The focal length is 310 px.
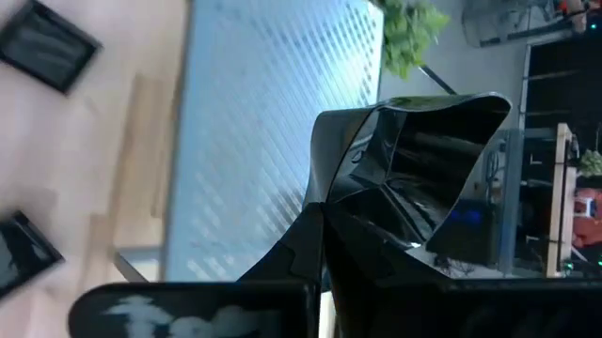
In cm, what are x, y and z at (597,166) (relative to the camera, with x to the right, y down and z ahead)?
(221.2, -1.0, 222.9)

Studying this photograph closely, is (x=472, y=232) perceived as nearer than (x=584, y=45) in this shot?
Yes

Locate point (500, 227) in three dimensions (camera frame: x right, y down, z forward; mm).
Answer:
(1625, 480, 2425)

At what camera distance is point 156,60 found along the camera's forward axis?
0.344 m

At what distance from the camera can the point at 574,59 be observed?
3.492 metres

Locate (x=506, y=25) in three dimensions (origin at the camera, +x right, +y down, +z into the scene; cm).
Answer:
(226.9, -155.5, 328.5)

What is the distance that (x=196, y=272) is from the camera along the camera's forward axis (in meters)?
0.225

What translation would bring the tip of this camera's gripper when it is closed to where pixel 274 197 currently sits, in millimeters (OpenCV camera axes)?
(-32, 8, 162)

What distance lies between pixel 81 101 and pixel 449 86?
2.966 meters

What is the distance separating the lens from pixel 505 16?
325.7 cm

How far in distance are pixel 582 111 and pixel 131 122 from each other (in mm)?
4616

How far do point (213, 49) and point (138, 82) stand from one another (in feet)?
0.503

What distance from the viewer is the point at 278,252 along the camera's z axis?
7.0 cm

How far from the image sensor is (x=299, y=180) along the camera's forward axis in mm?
291

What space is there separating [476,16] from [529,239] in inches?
84.89

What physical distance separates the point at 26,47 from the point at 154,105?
0.115 m

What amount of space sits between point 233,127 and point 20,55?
201 millimetres

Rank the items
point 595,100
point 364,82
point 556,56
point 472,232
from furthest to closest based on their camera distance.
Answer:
point 556,56 → point 595,100 → point 472,232 → point 364,82

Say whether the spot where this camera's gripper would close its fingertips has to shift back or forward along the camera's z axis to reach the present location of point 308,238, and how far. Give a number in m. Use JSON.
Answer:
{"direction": "back", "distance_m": 0.033}

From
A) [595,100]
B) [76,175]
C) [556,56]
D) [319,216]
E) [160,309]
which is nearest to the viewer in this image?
[160,309]

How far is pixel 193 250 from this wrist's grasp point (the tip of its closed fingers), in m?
0.149

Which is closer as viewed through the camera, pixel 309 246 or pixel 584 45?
pixel 309 246

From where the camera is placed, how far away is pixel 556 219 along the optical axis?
7.496 feet

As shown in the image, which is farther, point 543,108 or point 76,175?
point 543,108

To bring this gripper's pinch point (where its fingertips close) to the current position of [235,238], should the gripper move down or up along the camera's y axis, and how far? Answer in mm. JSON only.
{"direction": "down", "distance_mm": 38}

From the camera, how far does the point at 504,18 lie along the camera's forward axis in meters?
3.254

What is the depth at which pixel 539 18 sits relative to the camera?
337.3cm
